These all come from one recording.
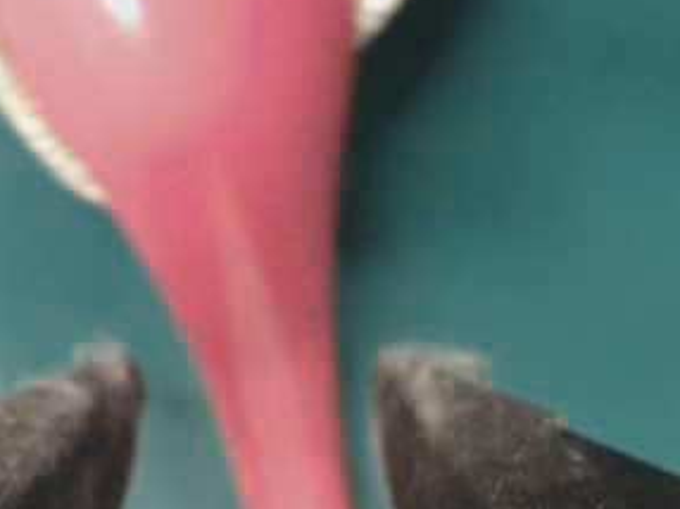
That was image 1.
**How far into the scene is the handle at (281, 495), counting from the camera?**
164mm

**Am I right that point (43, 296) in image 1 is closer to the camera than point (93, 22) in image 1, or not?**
No

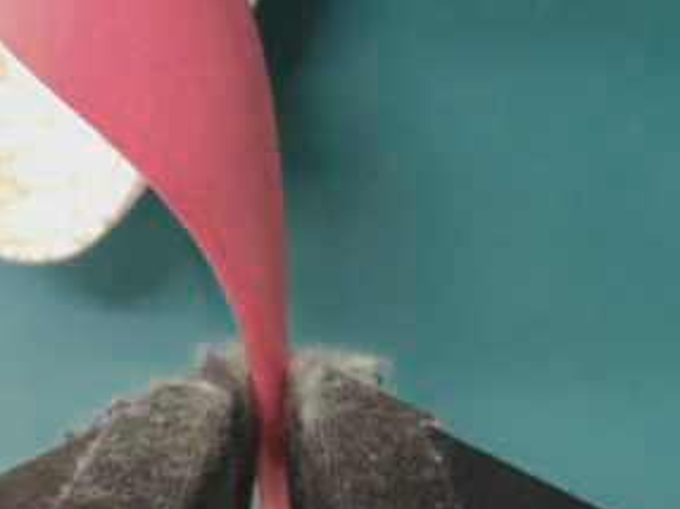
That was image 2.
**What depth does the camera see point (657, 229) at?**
223mm

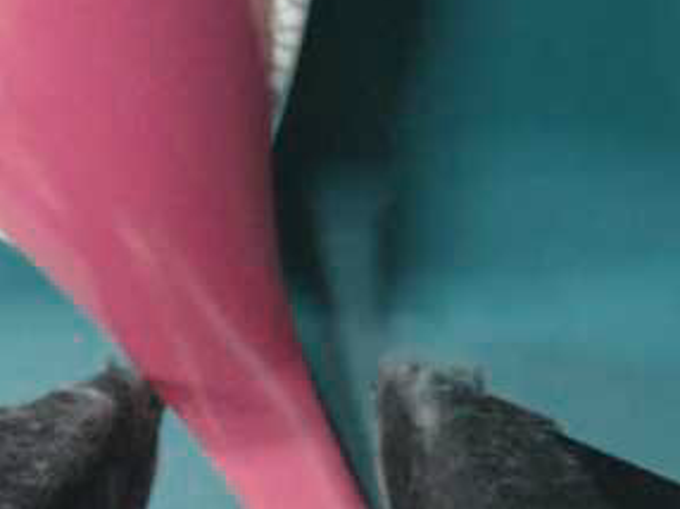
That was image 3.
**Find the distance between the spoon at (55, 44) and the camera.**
158mm

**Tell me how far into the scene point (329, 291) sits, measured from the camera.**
184mm

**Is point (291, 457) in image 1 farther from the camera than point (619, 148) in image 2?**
No

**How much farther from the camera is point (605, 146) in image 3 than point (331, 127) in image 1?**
25mm

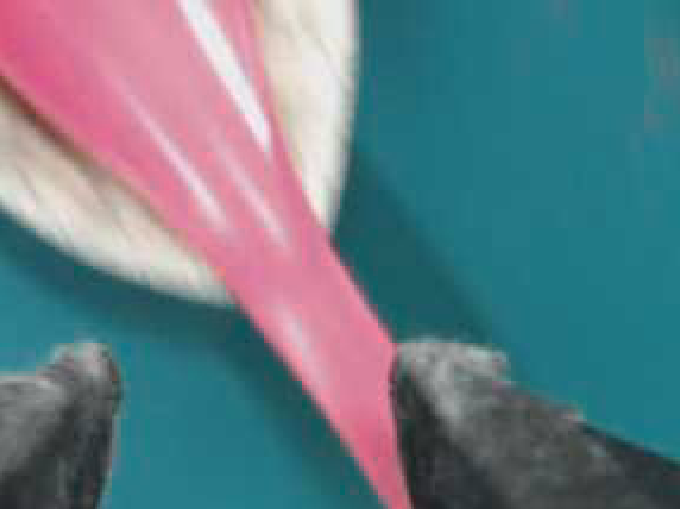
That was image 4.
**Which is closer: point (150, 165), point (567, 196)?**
Point (150, 165)

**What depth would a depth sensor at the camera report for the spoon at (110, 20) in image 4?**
187mm

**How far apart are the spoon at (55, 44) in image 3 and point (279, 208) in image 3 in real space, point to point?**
35mm

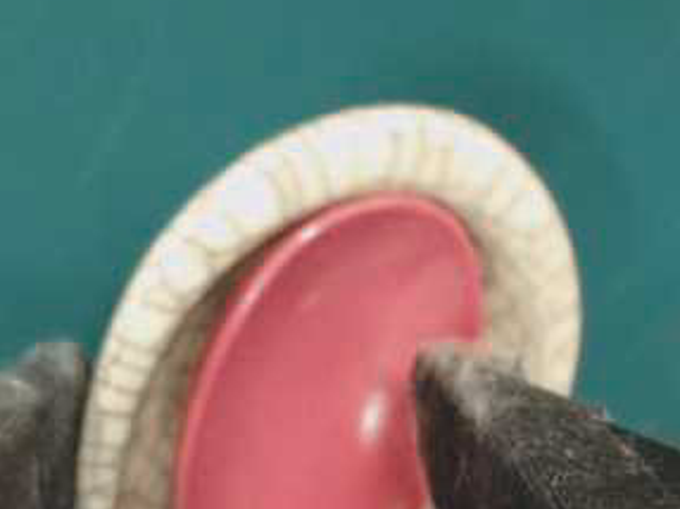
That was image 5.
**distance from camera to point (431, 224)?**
180mm

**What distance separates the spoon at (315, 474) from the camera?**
178mm

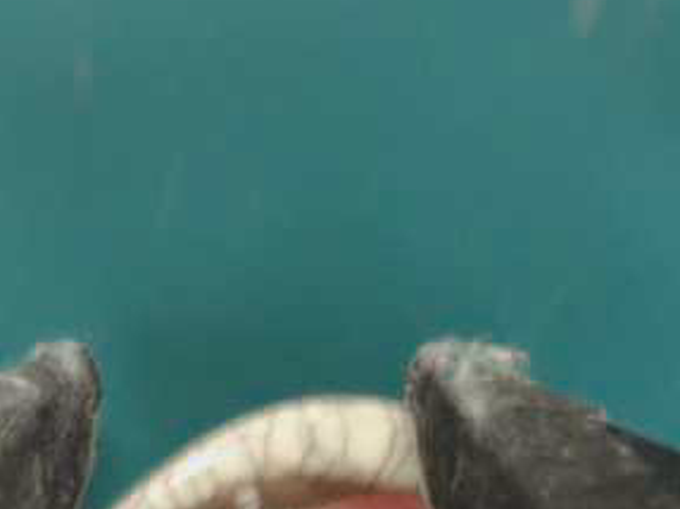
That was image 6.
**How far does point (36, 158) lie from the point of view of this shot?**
178mm

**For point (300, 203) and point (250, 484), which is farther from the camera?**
Point (300, 203)

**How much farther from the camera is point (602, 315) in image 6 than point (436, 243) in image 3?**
29mm

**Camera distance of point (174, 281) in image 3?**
166mm

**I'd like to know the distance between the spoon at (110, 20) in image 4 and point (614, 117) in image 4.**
99mm

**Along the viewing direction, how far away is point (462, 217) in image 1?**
198mm

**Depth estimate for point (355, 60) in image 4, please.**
233mm

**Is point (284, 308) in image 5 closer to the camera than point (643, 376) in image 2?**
Yes

